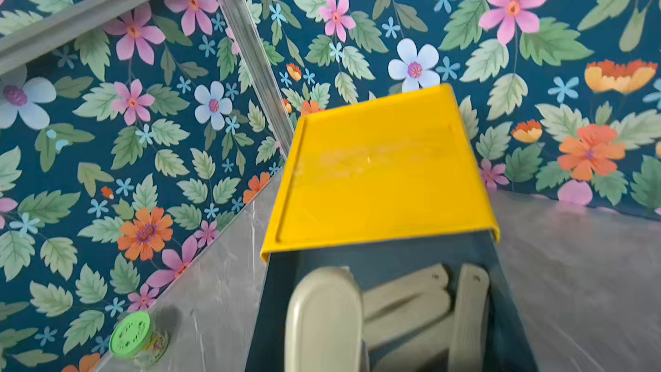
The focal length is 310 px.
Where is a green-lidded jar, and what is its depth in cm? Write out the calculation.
Location: (138, 343)
Opposite edges: (119, 321), (155, 361)
Span in the image = √((155 − 119)² + (361 − 321)²) = 54 px
Real span ≈ 8.4 cm
Distance from the camera = focal length × real span / span in the image = 310 × 8.4 / 54 = 48.2 cm
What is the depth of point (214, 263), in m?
0.61
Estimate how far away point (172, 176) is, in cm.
62.2
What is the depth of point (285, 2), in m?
0.54
